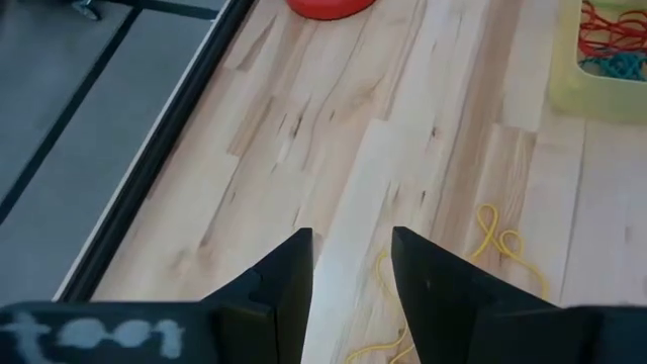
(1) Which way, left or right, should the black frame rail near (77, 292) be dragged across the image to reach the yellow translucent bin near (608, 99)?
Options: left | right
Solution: right
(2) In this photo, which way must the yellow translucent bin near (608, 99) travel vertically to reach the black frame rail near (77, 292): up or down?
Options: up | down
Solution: down
